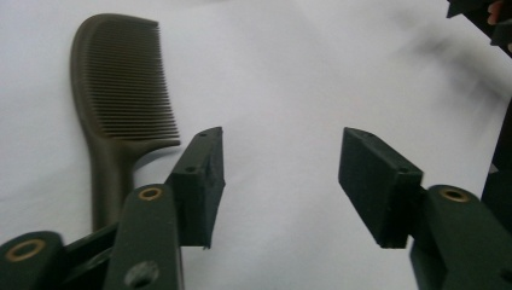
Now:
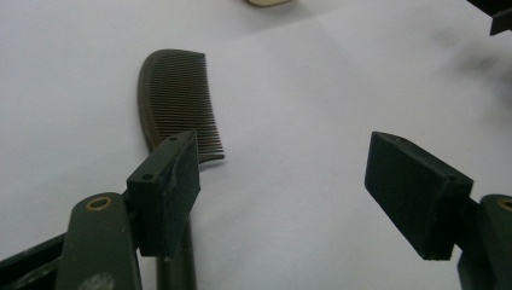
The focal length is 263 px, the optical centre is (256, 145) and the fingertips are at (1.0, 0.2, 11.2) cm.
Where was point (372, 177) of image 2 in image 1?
[343, 171]
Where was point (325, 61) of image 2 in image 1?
[292, 37]
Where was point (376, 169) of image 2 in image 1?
[346, 164]
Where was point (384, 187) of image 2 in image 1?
[352, 181]
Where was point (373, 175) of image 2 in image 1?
[344, 170]
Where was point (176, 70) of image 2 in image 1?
[122, 40]
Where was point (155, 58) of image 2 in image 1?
[94, 24]
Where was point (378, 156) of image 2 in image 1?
[348, 151]
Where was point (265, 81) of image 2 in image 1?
[227, 56]
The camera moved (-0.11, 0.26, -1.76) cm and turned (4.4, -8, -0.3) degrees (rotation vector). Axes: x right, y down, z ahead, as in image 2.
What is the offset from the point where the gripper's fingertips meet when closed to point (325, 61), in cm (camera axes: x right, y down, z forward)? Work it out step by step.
In image 1: (292, 37)
Lens distortion: small
Without the rotation = (292, 37) rotated by (-4.4, 8, 0.3) degrees = (329, 57)
Shift in x = 329 - 325 = 4 px, too small to triangulate
Depth ≈ 27.3 cm
Right of the camera = (x - centre x) * depth / focal length = (325 - 256) * 27.3 / 263 = 7.2 cm
Down from the camera = (y - centre y) * depth / focal length = (61 - 145) * 27.3 / 263 = -8.7 cm
Offset = (right, down, depth) - fingertips = (7.2, -8.7, 27.3) - (1.0, 0.2, 11.2) = (6.2, -8.9, 16.1) cm
Is that point where the fingertips would close? no
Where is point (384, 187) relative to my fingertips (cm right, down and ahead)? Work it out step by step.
In image 1: (352, 181)
Lens distortion: small
Without the rotation = (352, 181) rotated by (-4.4, 8, 0.3) degrees = (398, 206)
Shift in y = 206 - 187 = 19 px
Pixels from centre = 206 - 145 = 61 px
Depth = (focal length * move down - pixels from centre * move ahead) / shift = (263 * 0.26 - 61 * (-1.76)) / 19 = (68.38 - (-107.36)) / 19 = 175.74 / 19 = 9.2 cm
Right of the camera = (x - centre x) * depth / focal length = (384 - 256) * 9.2 / 263 = 4.5 cm
Down from the camera = (y - centre y) * depth / focal length = (187 - 145) * 9.2 / 263 = 1.5 cm
Offset = (right, down, depth) - fingertips = (4.5, 1.5, 9.2) - (1.0, 0.2, 11.2) = (3.5, 1.3, -2.0) cm
Is that point where the fingertips would close? maybe
